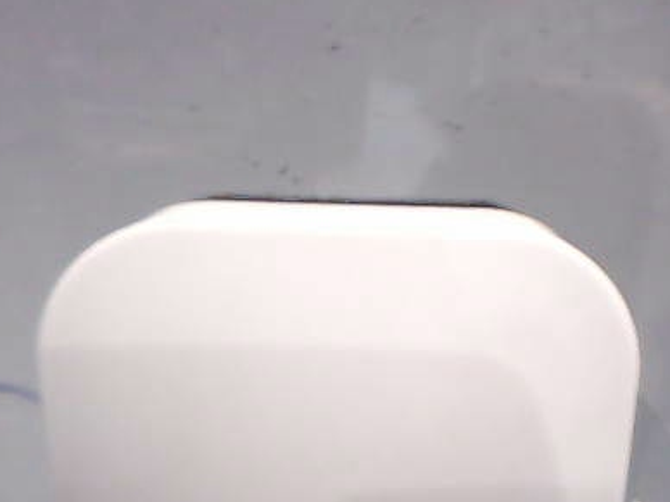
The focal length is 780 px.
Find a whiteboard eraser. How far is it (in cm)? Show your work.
Pixel: (337, 485)
Opposite edges: (57, 489), (624, 489)
Size in pixels = 624 − 57 = 567 px
Physical size ≈ 5.3 cm
Distance = focal length × physical size ÷ size in pixels = 780 × 5.3 ÷ 567 = 7.3 cm
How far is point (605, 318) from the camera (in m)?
0.070
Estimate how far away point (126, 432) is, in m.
0.071
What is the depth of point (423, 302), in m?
0.069
